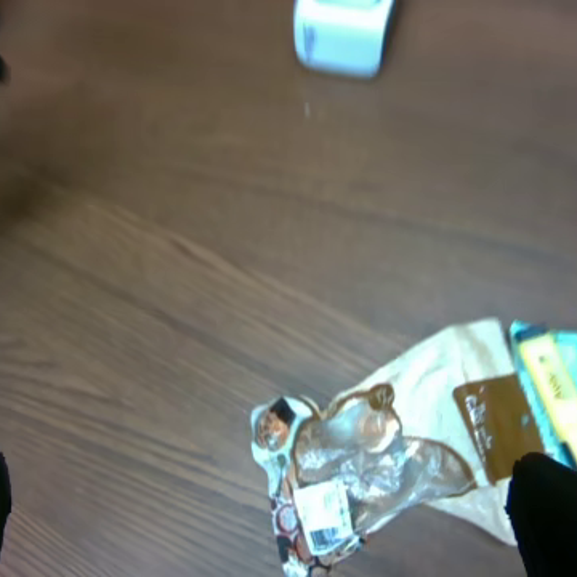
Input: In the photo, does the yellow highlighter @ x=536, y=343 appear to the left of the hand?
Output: nope
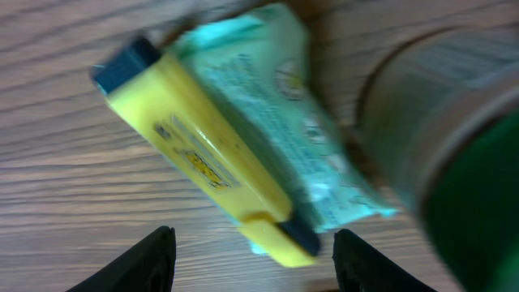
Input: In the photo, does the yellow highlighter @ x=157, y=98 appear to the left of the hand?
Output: yep
